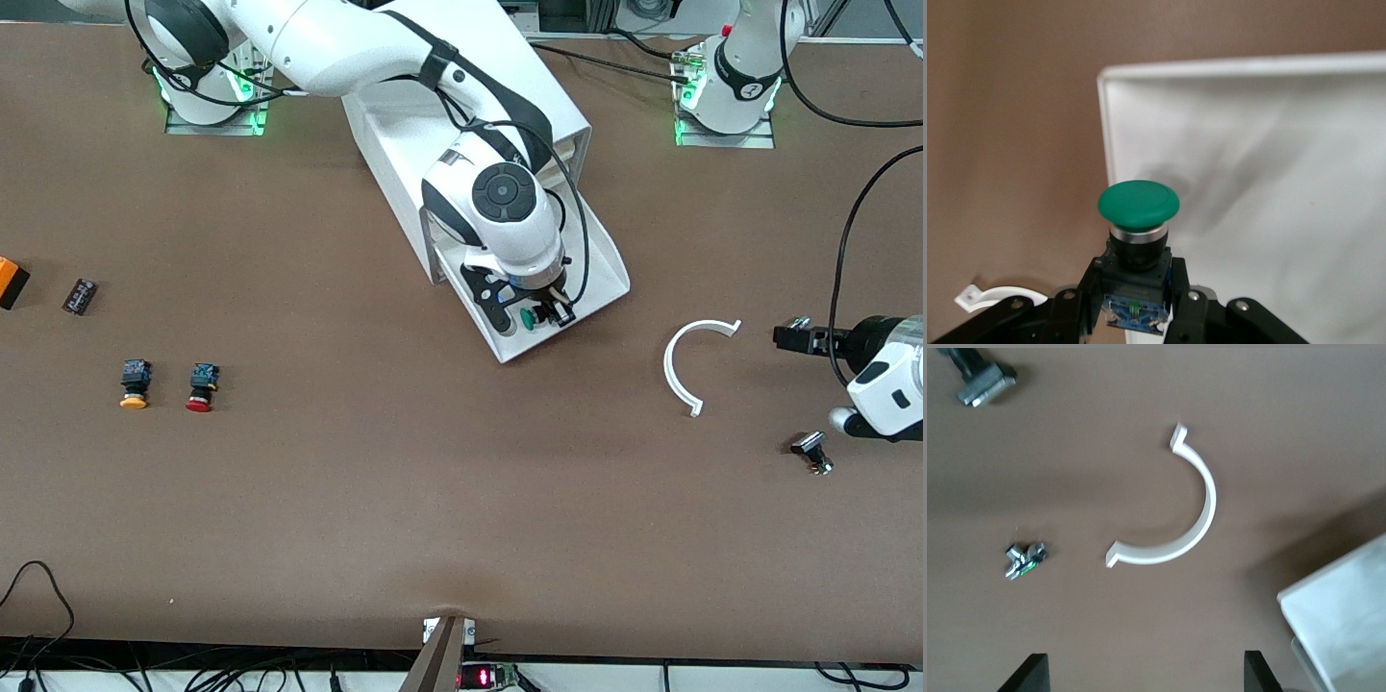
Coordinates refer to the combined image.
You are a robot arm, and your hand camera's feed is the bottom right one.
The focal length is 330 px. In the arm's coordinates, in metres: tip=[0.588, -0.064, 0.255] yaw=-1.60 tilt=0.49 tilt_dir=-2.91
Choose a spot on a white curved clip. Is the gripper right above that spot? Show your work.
White curved clip: at (1210, 501)
Going straight down, the gripper lands at: (1128, 471)
Gap right in the image ≈ 0.095 m
Gap up in the image ≈ -0.038 m
Image right, in the arm's axes = (cos(yaw), sin(yaw)) = (cos(-1.60), sin(-1.60)) = (-0.029, -1.000)
Image up, in the arm's axes = (-sin(yaw), cos(yaw)) = (1.000, -0.029)
Move = gap right · image right + gap up · image up = 0.095 · (-0.029, -1.000) + (-0.038) · (1.000, -0.029) = (-0.041, -0.094) m
Target = tip + move = (0.588, -0.064) + (-0.041, -0.094) = (0.547, -0.158) m
Length of the move = √((-0.041)² + (-0.094)²) = 0.103 m
Lined up (within 0.02 m)? 0.103 ≥ 0.02, so no
